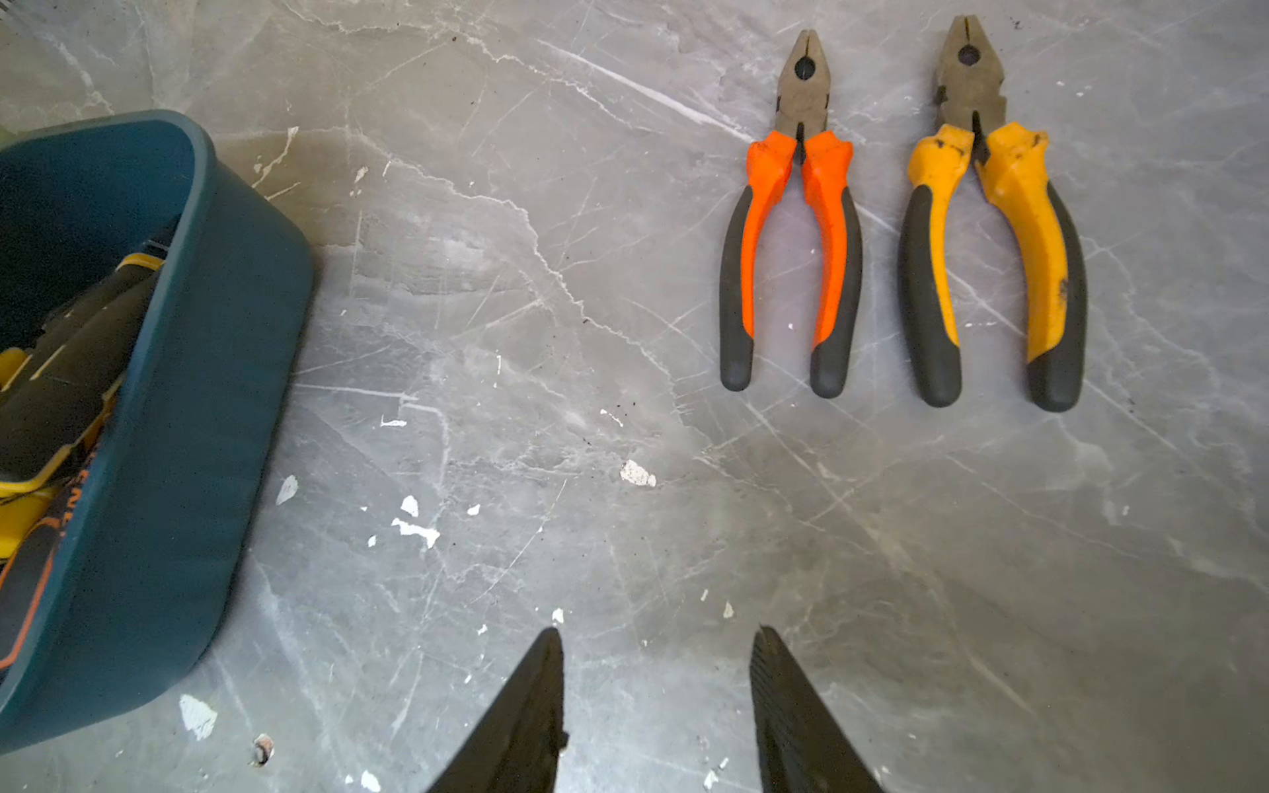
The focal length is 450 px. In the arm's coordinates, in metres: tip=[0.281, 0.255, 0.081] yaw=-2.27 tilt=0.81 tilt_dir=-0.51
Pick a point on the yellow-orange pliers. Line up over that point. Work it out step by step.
Yellow-orange pliers: pixel (975, 136)
Where the gripper would land: (688, 614)
Offset right in the picture: about 0.124 m
Offset up in the picture: about 0.175 m
Picture right, in the arm's axes = (cos(yaw), sin(yaw)) = (cos(-2.27), sin(-2.27)) = (-0.644, -0.765)
Picture up, in the arm's axes = (-sin(yaw), cos(yaw)) = (0.765, -0.644)
Move = offset right * picture right + offset up * picture up = 0.124 * (-0.644, -0.765) + 0.175 * (0.765, -0.644) = (0.054, -0.208) m
New position = tip + move = (0.281, 0.255) + (0.054, -0.208) = (0.335, 0.047) m
Length of the move = sqrt(0.054^2 + (-0.208)^2) = 0.215 m
Already lined up (within 0.02 m)? 0.215 >= 0.02, so no
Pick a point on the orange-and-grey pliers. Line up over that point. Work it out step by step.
Orange-and-grey pliers: pixel (804, 141)
Where the gripper would land: (688, 614)
Offset right in the picture: about 0.056 m
Offset up in the picture: about 0.179 m
Picture right, in the arm's axes = (cos(yaw), sin(yaw)) = (cos(-2.27), sin(-2.27)) = (-0.644, -0.765)
Picture up, in the arm's axes = (-sin(yaw), cos(yaw)) = (0.765, -0.644)
Move = offset right * picture right + offset up * picture up = 0.056 * (-0.644, -0.765) + 0.179 * (0.765, -0.644) = (0.101, -0.158) m
New position = tip + move = (0.281, 0.255) + (0.101, -0.158) = (0.382, 0.097) m
Length of the move = sqrt(0.101^2 + (-0.158)^2) = 0.188 m
Already lined up (within 0.02 m)? 0.188 >= 0.02, so no
